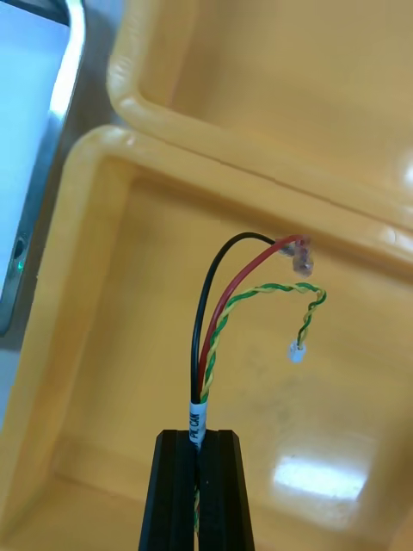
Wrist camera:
Which is more close to camera, the point at column 69, row 50 or the point at column 128, row 533?
the point at column 69, row 50
Quick check: how far is the point at column 19, row 120 from the point at column 197, row 52?
13.0 cm
Quick one: depth of the point at column 143, row 372?
26.8 cm
How far from the camera would you say the point at column 369, row 252 is?
18.8 cm
